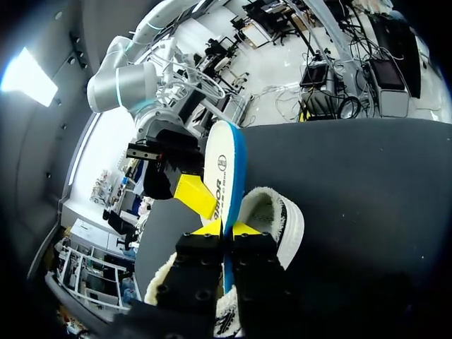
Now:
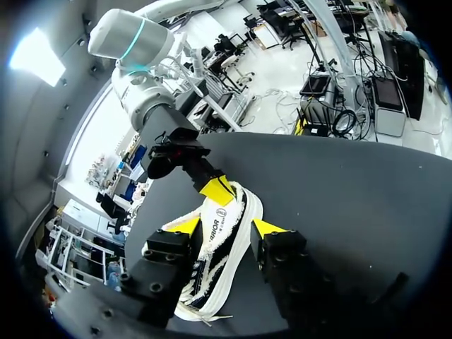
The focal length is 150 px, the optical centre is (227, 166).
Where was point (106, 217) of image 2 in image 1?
[115, 234]
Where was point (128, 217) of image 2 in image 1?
[136, 232]
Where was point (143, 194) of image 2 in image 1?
[148, 208]
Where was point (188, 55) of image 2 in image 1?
[180, 61]
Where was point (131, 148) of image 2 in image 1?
[133, 162]
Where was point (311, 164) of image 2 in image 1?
[348, 150]
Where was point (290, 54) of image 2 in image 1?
[282, 50]
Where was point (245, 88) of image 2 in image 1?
[241, 89]
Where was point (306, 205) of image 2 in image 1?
[352, 202]
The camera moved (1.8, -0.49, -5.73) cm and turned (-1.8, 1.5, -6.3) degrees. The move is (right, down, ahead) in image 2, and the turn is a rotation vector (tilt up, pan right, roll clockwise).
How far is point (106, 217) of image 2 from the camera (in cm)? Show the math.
In image 1: (115, 234)
Lens distortion: too large to triangulate
Estimated depth ≈ 300.1 cm
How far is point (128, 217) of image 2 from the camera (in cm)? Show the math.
In image 1: (136, 232)
Lens distortion: too large to triangulate
Estimated depth ≈ 132.5 cm
